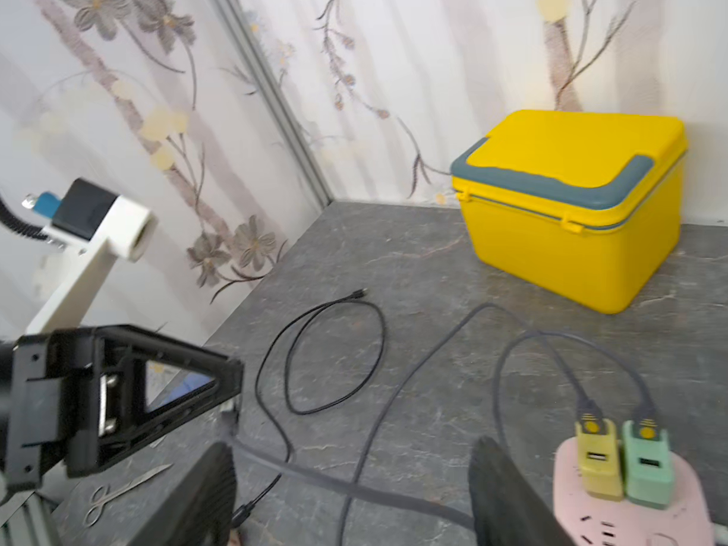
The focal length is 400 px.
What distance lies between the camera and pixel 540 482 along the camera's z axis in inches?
15.32

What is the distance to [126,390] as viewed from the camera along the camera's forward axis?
0.218 metres

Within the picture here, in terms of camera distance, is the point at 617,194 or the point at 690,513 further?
the point at 617,194

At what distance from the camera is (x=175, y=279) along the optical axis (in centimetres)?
74.6

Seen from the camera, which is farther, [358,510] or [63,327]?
[358,510]

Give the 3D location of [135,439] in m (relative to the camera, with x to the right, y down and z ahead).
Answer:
(-0.125, 0.084, 0.220)

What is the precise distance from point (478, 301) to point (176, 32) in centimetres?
66.5

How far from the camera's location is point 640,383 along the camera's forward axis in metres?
0.411

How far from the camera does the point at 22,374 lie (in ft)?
0.606

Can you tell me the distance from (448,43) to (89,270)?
0.544 meters

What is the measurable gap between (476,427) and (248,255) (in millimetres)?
581

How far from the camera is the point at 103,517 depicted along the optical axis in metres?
0.560

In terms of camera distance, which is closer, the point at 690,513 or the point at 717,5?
the point at 690,513

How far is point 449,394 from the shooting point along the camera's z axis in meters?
0.486

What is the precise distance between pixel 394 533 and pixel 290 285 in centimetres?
45.0

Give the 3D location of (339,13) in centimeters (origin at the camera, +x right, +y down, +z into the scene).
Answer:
(-4.2, -40.0, 63.1)

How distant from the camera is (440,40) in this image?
1.876 feet
